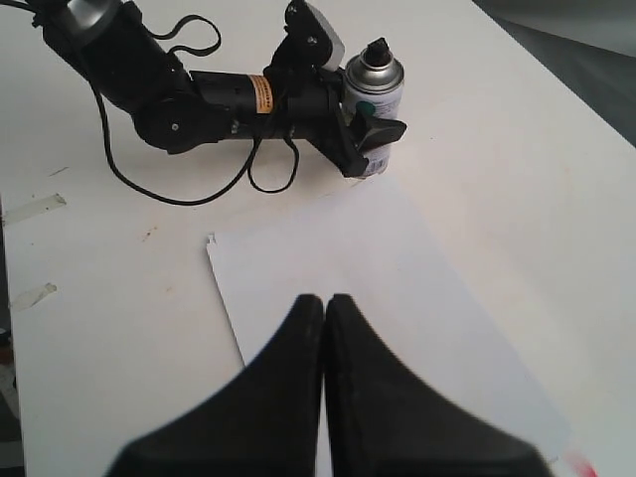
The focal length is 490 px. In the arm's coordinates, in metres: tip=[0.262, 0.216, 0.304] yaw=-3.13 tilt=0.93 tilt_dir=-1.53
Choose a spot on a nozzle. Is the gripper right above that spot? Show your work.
Nozzle: pixel (378, 48)
Going straight down, the gripper lands: below the image
Error right in the image ≈ 0.052 m
Error up in the image ≈ 0.348 m
Image right, in the arm's axes = (cos(yaw), sin(yaw)) = (cos(-3.13), sin(-3.13)) = (-1.000, -0.012)
Image up, in the arm's axes = (-sin(yaw), cos(yaw)) = (0.012, -1.000)
Move = error right * image right + error up * image up = 0.052 * (-1.000, -0.012) + 0.348 * (0.012, -1.000) = (-0.048, -0.349) m
New position = tip + move = (0.262, 0.216) + (-0.048, -0.349) = (0.214, -0.133) m
Distance to move = sqrt((-0.048)^2 + (-0.349)^2) = 0.352 m
Lined up (within 0.02 m)? 0.352 >= 0.02, so no
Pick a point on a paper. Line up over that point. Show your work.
Paper: pixel (388, 269)
Going straight down, the gripper lands: below the image
Error right in the image ≈ 0.065 m
Error up in the image ≈ 0.188 m
Image right, in the arm's axes = (cos(yaw), sin(yaw)) = (cos(-3.13), sin(-3.13)) = (-1.000, -0.012)
Image up, in the arm's axes = (-sin(yaw), cos(yaw)) = (0.012, -1.000)
Move = error right * image right + error up * image up = 0.065 * (-1.000, -0.012) + 0.188 * (0.012, -1.000) = (-0.063, -0.189) m
New position = tip + move = (0.262, 0.216) + (-0.063, -0.189) = (0.199, 0.027) m
Distance to move = sqrt((-0.063)^2 + (-0.189)^2) = 0.199 m
Lined up before the move (within 0.02 m)? 0.199 >= 0.02, so no
